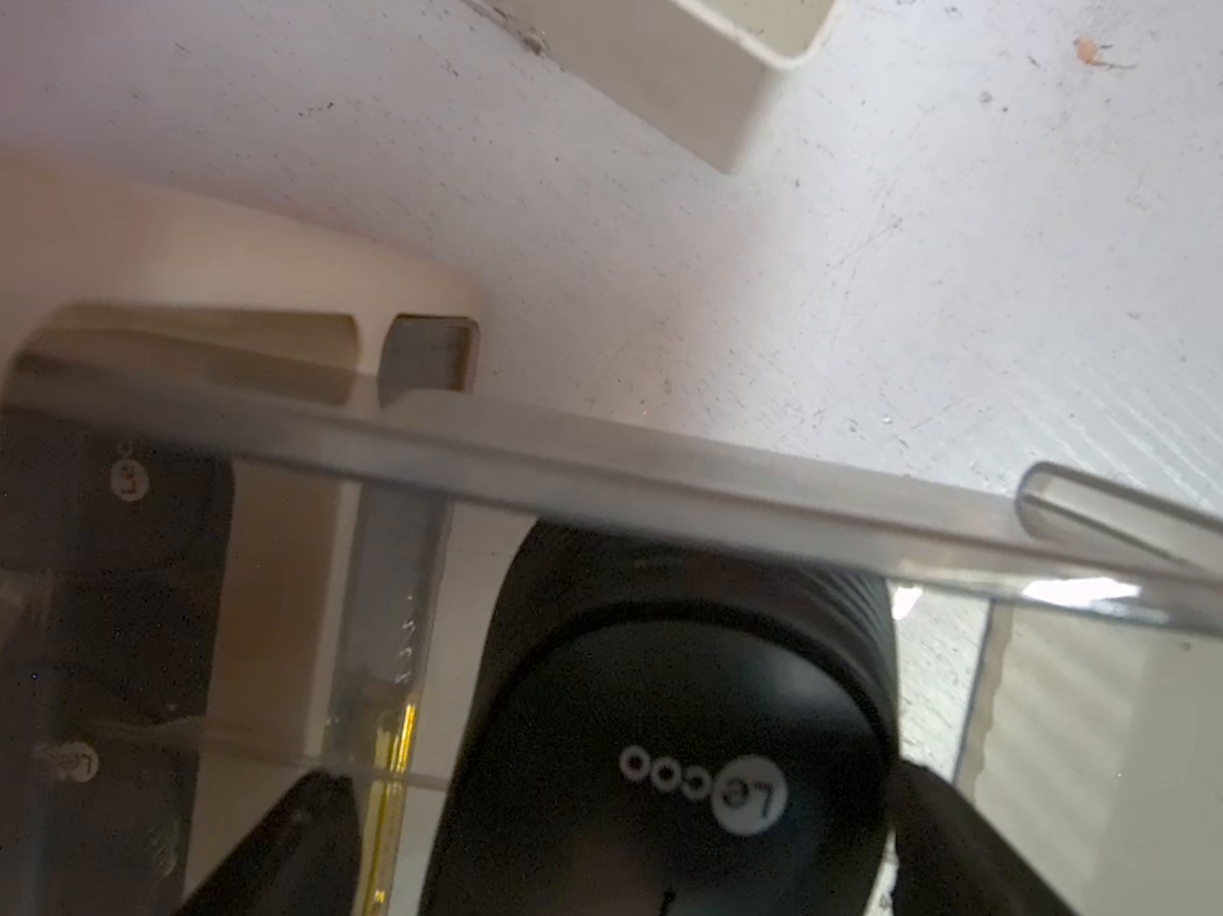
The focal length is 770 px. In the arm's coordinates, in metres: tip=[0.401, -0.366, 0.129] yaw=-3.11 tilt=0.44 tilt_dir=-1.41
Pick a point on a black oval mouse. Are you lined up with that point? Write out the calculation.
Black oval mouse: pixel (653, 852)
Going straight down, the gripper lands at: (612, 819)
Offset right in the picture ~ 0.006 m
Offset up in the picture ~ -0.001 m
Picture right, in the arm's axes = (cos(yaw), sin(yaw)) = (cos(-3.11), sin(-3.11)) = (-1.000, -0.032)
Picture up, in the arm's axes = (-sin(yaw), cos(yaw)) = (0.032, -1.000)
Move = offset right * picture right + offset up * picture up = 0.006 * (-1.000, -0.032) + (-0.001) * (0.032, -1.000) = (-0.006, 0.001) m
Goal = tip + move = (0.401, -0.366) + (-0.006, 0.001) = (0.395, -0.365) m
Distance to move = sqrt((-0.006)**2 + 0.001**2) = 0.006 m
Lined up (within 0.02 m)? 0.006 < 0.02, so yes
